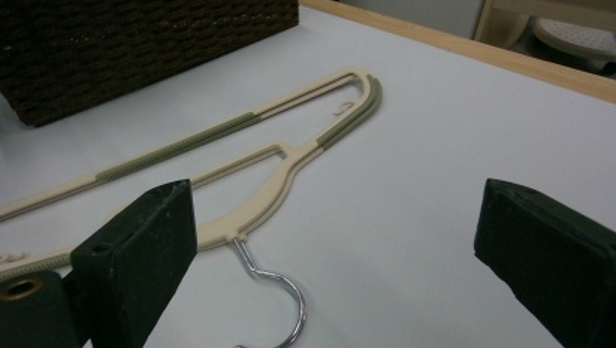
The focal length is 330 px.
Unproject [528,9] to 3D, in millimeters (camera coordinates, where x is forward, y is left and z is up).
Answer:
(1181, -806, 601)

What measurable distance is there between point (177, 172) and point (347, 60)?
0.818 ft

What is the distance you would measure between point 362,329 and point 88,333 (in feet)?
0.50

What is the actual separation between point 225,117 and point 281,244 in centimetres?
16.8

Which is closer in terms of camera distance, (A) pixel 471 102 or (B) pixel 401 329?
(B) pixel 401 329

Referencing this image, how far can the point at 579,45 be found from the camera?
1403 millimetres

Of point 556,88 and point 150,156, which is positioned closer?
point 150,156

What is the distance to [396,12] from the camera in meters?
1.51

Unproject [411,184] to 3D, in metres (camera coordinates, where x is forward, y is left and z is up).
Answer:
(0.256, -0.082, -0.008)

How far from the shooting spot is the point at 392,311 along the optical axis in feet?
0.62

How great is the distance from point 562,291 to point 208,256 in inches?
7.75

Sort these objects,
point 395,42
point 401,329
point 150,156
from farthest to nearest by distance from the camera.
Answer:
point 395,42
point 150,156
point 401,329

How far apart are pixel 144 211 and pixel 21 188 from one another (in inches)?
11.49

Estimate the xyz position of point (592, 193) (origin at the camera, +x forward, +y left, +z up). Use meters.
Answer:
(0.239, -0.210, -0.014)

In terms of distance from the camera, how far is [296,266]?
212mm

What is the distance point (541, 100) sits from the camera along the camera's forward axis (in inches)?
12.67

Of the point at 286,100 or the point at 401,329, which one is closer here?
the point at 401,329

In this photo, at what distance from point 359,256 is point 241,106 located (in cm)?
21.1

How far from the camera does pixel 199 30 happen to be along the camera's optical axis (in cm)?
39.6

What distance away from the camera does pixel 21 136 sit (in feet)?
1.09

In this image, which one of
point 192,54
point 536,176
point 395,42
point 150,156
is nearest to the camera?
point 536,176

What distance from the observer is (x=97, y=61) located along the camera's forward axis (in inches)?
13.42

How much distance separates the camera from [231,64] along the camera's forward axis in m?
0.42
